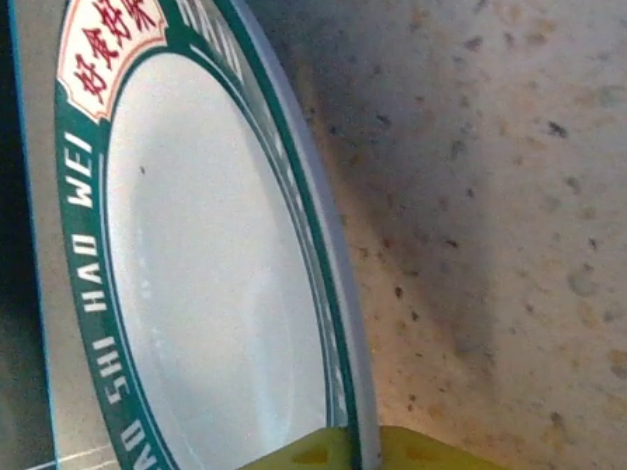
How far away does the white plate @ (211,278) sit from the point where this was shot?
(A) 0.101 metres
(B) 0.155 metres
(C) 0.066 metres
B
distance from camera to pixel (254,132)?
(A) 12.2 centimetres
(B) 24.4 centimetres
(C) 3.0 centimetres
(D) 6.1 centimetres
A
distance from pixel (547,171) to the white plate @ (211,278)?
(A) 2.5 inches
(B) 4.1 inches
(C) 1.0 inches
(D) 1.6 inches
B
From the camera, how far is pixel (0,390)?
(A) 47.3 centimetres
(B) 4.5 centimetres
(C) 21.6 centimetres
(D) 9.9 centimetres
A
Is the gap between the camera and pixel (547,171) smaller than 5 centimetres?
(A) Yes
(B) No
B
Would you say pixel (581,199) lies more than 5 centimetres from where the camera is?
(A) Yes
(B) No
A
